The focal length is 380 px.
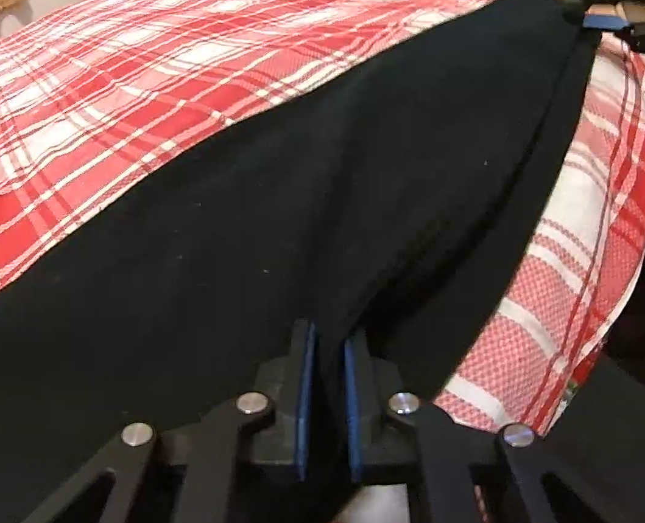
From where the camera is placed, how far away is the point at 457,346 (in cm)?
12.9

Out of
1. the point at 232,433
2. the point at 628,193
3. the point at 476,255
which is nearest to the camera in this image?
the point at 232,433

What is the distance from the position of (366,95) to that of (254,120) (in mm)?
66

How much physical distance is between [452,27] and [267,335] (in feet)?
0.89

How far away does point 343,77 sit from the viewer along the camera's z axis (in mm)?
222

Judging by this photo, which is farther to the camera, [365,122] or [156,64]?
[156,64]

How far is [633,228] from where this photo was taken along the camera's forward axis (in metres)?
0.18

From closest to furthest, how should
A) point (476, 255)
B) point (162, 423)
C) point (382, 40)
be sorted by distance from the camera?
point (162, 423) → point (476, 255) → point (382, 40)

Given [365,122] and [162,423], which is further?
[365,122]

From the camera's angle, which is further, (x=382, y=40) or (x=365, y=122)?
(x=382, y=40)

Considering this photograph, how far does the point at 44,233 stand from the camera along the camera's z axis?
0.17 metres

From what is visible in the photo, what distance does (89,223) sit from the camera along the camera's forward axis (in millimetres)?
155

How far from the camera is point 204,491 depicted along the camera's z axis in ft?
0.18

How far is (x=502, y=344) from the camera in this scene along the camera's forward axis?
12.7 centimetres

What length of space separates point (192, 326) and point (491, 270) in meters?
0.12

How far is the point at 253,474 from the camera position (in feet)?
0.22

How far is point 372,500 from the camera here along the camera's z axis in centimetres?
10.0

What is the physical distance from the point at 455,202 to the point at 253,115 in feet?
0.41

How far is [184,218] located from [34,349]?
0.290 feet

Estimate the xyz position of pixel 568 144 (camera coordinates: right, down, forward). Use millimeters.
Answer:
(149, -68, 181)

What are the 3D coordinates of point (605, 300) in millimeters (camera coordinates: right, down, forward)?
(155, 24, 161)

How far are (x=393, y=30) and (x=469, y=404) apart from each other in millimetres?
332

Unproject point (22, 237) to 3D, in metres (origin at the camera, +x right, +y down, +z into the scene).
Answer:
(-0.172, -0.010, 0.163)
